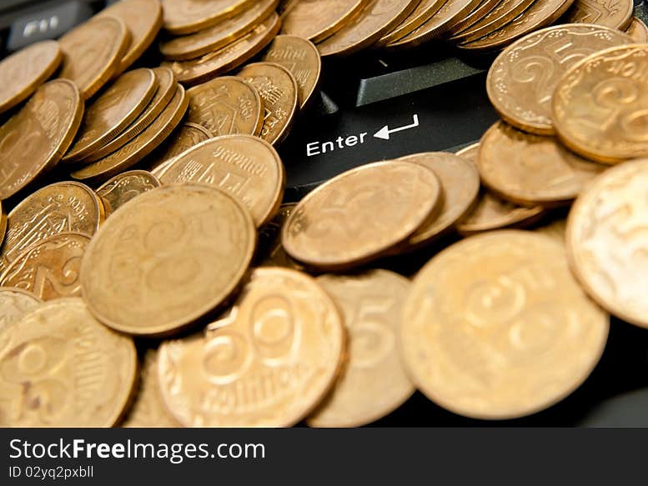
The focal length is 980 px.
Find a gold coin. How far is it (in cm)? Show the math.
Pixel: (499, 327)
Edge pixels: (401, 337), (608, 317)
Apparent size = sqrt((608 - 401)^2 + (337 - 317)^2) = 208 px
Real size ≈ 2.3 cm
Distance = focal length * real size / apparent size = 980 * 2.3 / 208 = 10.8 cm
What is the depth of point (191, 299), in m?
0.116
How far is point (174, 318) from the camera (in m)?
0.116
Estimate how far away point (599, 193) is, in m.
0.113
